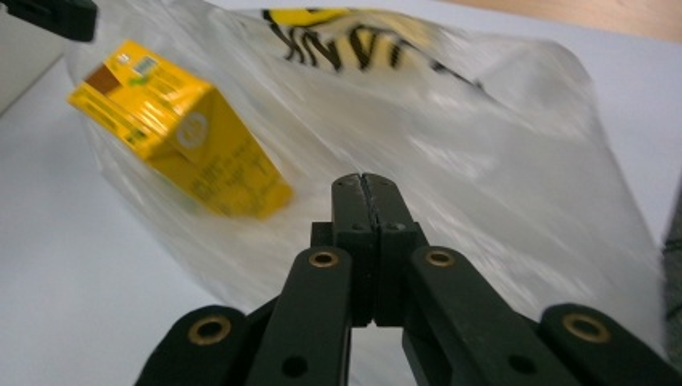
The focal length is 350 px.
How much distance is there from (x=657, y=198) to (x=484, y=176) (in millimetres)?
85

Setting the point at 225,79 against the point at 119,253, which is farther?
the point at 225,79

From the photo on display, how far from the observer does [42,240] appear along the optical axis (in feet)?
0.849

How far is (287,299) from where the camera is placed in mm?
62

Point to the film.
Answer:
[497, 161]

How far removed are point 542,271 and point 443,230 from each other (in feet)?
0.177

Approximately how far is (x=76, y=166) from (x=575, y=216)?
0.362m

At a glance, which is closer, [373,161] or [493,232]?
[493,232]

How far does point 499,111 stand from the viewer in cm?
22.9

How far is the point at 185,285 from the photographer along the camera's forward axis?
21.9 cm

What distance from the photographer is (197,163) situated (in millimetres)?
151

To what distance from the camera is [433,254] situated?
0.245 ft

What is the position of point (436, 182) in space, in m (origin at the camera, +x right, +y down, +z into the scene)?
(0.059, -0.006, 0.216)

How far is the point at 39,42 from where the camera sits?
34.3 centimetres

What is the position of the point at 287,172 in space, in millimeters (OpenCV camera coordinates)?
(-36, -13, 240)

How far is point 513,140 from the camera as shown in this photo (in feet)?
0.715

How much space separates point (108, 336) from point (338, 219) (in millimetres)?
209

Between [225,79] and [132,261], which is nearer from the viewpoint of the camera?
[132,261]
